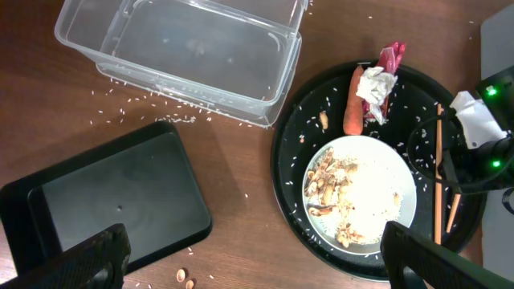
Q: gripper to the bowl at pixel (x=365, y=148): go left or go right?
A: right
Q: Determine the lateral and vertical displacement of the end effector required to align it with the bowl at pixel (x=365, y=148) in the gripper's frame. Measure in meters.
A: right 0.177 m; down 0.122 m
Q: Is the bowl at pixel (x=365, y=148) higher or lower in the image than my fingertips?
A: higher
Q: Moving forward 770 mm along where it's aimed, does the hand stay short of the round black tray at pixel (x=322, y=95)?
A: no
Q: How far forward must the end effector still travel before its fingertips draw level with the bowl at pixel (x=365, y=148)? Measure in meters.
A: 0.313 m
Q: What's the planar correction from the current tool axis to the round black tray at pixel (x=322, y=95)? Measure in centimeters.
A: right 11.2 cm; down 5.0 cm
